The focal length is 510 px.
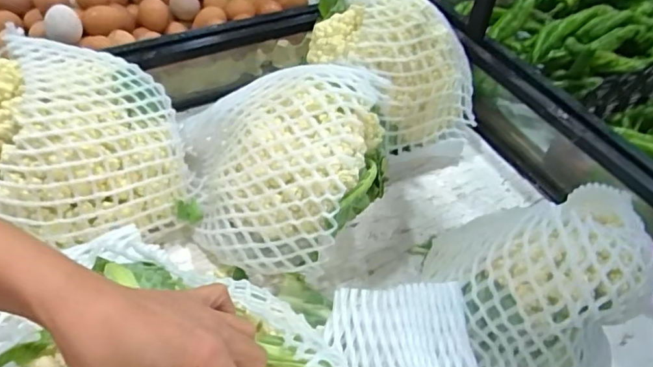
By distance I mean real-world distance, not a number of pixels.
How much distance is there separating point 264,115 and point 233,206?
0.321ft

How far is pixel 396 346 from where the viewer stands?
425 millimetres

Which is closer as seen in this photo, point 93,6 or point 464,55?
point 464,55

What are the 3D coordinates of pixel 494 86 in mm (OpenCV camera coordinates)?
(228, -133, 695)

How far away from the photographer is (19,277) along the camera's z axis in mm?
245

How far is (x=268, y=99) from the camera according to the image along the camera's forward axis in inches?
21.09

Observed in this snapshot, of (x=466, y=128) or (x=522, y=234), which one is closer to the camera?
(x=522, y=234)

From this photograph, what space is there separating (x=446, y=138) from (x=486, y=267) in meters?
0.259

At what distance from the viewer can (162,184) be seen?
54.5 centimetres

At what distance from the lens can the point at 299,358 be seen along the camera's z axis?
0.336 m

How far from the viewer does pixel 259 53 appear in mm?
770

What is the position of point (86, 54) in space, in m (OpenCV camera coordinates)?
(-0.256, -0.138, 0.546)

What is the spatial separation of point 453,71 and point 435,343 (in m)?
0.326

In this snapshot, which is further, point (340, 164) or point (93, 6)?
point (93, 6)

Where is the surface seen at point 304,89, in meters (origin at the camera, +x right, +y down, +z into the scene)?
(-0.022, -0.094, 0.515)

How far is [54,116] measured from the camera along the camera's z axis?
19.10 inches

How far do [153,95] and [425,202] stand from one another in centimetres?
33.6

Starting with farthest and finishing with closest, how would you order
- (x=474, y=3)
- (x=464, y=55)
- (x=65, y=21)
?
(x=474, y=3) → (x=65, y=21) → (x=464, y=55)

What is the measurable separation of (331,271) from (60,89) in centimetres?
33.0

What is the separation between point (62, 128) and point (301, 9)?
0.364m

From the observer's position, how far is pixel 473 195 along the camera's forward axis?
62.1 centimetres

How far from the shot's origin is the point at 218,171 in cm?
53.3

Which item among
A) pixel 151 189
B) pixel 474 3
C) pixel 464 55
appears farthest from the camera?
pixel 474 3
